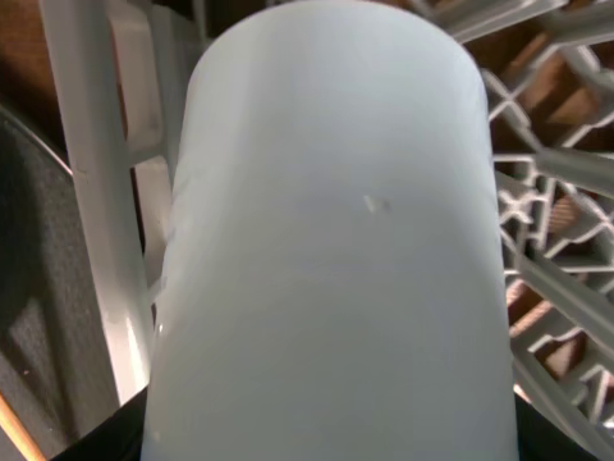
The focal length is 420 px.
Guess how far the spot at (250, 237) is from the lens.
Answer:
The spot at (250, 237) has a depth from the camera of 7 cm.
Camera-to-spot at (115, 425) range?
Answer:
Measured from the camera, the spot at (115, 425) is 6 cm away.
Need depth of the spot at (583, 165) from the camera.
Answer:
By my estimate, the spot at (583, 165) is 15 cm from the camera.
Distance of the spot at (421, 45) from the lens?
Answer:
The photo places the spot at (421, 45) at a depth of 8 cm.
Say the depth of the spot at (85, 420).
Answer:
Measured from the camera, the spot at (85, 420) is 24 cm away.
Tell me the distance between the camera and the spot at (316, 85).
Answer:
Looking through the camera, the spot at (316, 85) is about 7 cm away.
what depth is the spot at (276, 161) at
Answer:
The photo places the spot at (276, 161) at a depth of 7 cm.
